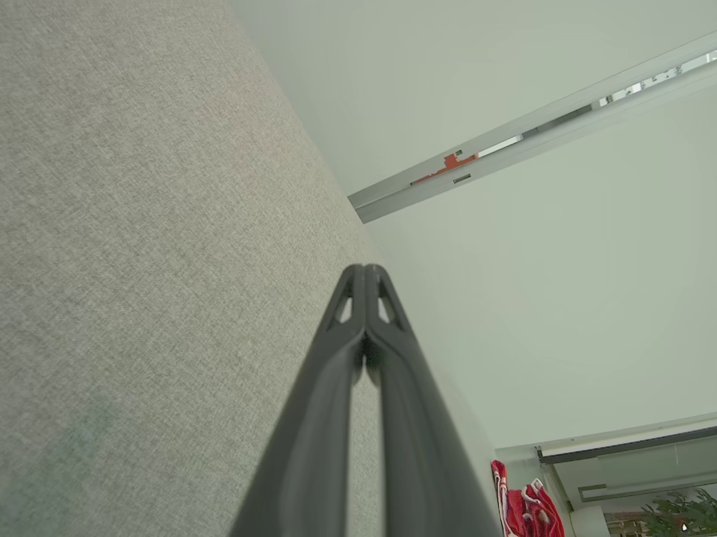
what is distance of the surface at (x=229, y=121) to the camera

around 27.1 cm

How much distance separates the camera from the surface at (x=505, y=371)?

around 102.5 cm

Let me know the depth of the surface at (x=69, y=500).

around 12.6 cm

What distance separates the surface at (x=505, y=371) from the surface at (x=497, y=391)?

around 9.5 cm

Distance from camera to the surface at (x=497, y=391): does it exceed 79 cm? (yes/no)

yes

